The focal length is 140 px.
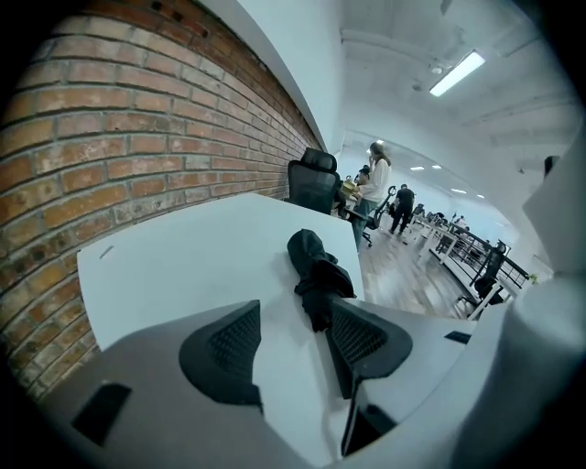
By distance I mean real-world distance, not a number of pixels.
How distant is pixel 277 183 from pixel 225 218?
782mm

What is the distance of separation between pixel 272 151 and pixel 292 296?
3.011 feet

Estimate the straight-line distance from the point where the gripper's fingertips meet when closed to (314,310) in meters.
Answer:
0.089

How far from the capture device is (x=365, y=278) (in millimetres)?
1477

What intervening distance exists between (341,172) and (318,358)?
15.981 ft

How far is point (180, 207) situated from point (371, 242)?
8.373 ft

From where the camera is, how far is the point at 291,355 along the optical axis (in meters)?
0.136

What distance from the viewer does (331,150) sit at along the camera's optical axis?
2.532m

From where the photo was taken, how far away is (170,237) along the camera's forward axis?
273 mm

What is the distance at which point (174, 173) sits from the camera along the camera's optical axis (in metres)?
0.337

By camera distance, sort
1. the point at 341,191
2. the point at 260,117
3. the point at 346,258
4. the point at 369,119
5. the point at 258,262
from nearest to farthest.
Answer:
the point at 258,262 → the point at 346,258 → the point at 260,117 → the point at 341,191 → the point at 369,119

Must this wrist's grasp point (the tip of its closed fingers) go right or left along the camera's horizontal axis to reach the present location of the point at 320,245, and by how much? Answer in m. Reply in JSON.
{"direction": "right", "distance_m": 0.041}

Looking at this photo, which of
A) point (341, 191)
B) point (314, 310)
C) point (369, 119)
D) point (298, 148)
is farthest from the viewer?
point (369, 119)

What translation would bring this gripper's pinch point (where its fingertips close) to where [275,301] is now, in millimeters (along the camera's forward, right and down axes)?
(95, -37, 54)

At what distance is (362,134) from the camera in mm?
2345

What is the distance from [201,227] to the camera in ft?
1.129

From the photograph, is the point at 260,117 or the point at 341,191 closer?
the point at 260,117

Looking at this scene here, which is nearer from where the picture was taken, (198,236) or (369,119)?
(198,236)

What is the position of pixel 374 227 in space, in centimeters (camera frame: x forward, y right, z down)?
(218.8, 138.5, -10.6)

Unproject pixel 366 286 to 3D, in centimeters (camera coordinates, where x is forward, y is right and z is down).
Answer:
(137.1, 80.6, 57.8)

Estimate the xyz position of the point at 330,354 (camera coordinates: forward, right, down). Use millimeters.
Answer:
(142, 48, 156)

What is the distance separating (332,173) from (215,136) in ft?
3.363

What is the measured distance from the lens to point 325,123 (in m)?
1.378

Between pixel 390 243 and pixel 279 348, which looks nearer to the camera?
pixel 279 348

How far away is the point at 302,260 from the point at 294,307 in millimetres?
81

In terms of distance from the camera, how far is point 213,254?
0.269m

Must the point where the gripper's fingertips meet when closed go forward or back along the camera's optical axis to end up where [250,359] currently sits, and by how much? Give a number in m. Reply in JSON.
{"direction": "back", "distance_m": 0.037}
